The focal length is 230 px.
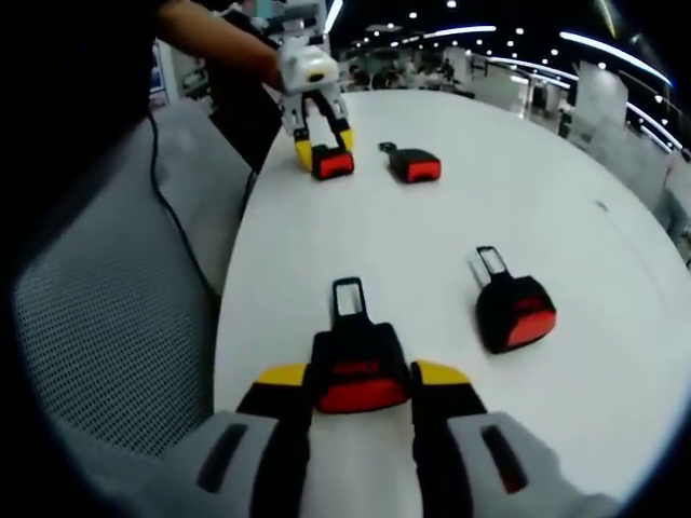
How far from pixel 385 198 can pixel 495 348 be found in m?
0.192

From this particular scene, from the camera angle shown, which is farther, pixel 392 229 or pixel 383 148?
pixel 383 148

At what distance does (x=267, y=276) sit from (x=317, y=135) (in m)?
0.416

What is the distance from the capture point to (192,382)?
4.68 inches

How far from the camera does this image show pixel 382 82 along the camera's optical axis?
3.997 metres

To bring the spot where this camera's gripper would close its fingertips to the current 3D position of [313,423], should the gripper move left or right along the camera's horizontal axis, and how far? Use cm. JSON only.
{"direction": "left", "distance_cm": 2.6}

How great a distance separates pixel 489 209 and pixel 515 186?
0.108 meters

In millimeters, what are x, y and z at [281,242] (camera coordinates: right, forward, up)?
(-69, 214, 22)

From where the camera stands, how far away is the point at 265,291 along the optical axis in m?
0.174

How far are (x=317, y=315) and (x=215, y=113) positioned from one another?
1.174 meters

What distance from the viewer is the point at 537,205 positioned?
22.8 cm

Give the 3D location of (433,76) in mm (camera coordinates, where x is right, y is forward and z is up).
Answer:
(1886, 3687, 4392)

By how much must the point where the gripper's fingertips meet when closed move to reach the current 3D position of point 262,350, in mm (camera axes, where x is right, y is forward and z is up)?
(-65, 14, 3)

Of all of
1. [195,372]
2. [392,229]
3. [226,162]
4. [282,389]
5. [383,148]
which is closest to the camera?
[282,389]

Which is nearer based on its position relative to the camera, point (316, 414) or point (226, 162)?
point (316, 414)

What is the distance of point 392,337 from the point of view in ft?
0.397

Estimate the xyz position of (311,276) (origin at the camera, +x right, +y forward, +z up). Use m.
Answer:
(-0.033, 0.180, -0.010)

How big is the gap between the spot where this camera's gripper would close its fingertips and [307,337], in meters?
0.041

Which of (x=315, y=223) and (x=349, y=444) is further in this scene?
(x=315, y=223)

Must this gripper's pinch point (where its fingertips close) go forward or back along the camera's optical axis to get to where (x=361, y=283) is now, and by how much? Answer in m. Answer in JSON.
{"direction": "forward", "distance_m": 0.035}

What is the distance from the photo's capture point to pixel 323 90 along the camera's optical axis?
0.260 meters

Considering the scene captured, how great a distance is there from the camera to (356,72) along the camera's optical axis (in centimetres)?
382.8

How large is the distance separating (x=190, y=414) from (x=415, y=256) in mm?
215

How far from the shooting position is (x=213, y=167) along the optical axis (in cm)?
26.3

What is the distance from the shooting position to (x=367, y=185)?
272 mm

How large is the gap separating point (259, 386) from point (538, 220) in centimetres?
31.3

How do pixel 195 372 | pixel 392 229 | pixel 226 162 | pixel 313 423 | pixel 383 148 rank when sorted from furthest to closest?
pixel 383 148 → pixel 226 162 → pixel 392 229 → pixel 195 372 → pixel 313 423
